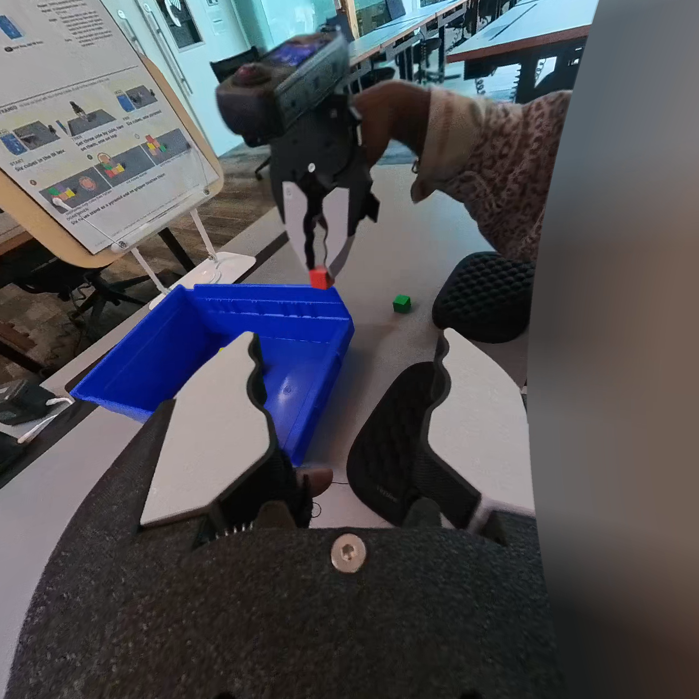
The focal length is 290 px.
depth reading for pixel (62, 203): 43.8 cm
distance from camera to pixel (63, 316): 227.6 cm
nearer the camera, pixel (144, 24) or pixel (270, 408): pixel (270, 408)
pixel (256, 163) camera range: 384.1 cm
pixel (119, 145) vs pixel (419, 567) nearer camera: pixel (419, 567)
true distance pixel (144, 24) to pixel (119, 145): 498.7 cm
